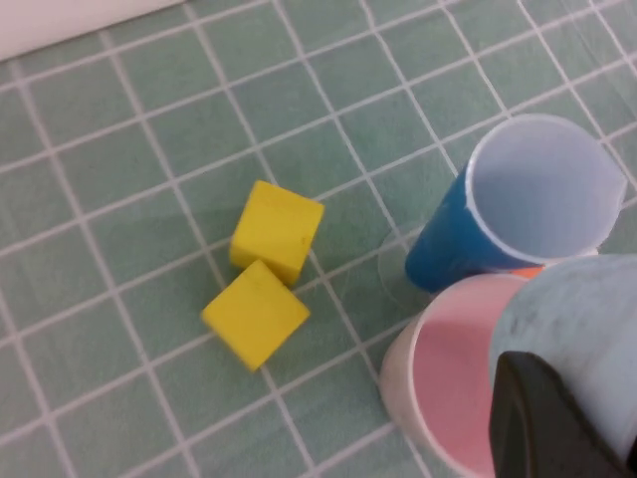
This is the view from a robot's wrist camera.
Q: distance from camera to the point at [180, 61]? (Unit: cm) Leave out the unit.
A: 34.4
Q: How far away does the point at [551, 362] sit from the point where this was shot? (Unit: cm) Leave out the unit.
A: 11.1
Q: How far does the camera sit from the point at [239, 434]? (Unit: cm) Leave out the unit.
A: 29.0
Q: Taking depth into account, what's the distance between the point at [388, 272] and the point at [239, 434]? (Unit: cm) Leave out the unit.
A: 11.4
